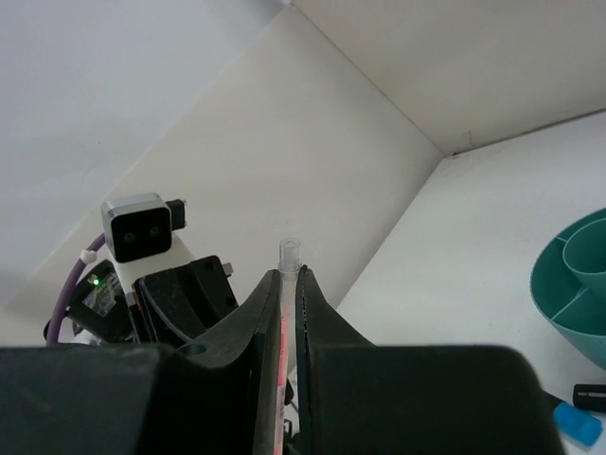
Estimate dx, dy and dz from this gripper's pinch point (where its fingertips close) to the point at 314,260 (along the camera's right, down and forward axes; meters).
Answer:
(0.029, 0.052, 0.746)

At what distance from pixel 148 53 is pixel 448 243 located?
0.747 metres

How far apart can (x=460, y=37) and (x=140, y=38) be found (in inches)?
26.16

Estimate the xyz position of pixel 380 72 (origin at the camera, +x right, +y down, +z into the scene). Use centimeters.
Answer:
(18.7, -39.1, 92.5)

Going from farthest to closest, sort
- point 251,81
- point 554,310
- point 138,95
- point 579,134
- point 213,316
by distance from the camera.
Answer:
point 251,81 > point 138,95 > point 579,134 > point 554,310 > point 213,316

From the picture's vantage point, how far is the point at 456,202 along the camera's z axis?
0.776 m

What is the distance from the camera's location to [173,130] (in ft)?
2.687

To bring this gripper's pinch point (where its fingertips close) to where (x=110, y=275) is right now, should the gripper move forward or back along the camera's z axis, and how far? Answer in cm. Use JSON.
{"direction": "forward", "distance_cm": 16.0}

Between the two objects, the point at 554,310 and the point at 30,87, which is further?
the point at 30,87

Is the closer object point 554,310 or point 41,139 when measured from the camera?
point 554,310

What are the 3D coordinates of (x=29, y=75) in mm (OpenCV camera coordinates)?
(-553, -311, 743)

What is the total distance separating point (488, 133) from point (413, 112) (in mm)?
197

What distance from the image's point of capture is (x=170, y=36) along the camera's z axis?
0.829 m

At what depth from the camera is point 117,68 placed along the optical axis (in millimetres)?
792

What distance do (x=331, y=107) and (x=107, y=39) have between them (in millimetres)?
519

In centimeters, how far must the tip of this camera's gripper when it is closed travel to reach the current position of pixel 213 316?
11.7

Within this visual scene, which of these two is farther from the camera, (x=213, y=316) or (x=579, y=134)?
(x=579, y=134)

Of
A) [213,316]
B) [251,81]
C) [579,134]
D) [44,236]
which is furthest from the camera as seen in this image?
[251,81]

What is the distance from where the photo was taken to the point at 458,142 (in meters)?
0.945

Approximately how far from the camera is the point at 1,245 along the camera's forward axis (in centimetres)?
71.5

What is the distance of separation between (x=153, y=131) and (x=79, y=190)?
0.195 metres

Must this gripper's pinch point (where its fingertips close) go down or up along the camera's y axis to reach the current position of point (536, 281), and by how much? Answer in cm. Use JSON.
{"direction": "down", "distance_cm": 3.1}

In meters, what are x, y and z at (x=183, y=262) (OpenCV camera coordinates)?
(-0.091, 0.024, 0.280)

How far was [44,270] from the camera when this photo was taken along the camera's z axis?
0.730 meters

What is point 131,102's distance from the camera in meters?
0.797

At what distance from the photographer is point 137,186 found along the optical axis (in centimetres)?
79.0

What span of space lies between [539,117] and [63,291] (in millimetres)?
825
